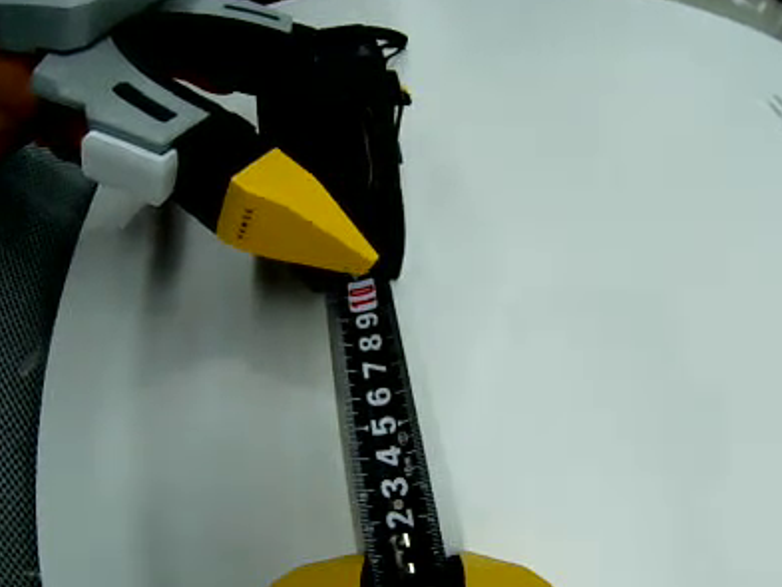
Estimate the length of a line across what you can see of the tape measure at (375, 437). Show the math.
True size ≈ 2.2 cm
Endpoints: (345, 444), (419, 429)
Size in pixels = √((419 - 345)² + (444 - 429)²) = 76 px
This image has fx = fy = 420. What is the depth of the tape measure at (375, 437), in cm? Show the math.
Depth = focal length · true size / size in pixels = 420 · 2.2 / 76 = 12.2 cm
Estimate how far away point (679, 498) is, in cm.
12.3
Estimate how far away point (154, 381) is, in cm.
15.0
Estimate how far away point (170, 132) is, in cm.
9.4
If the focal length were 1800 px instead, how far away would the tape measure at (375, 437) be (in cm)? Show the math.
Depth = focal length · true size / size in pixels = 1800 · 2.2 / 76 = 52.1 cm
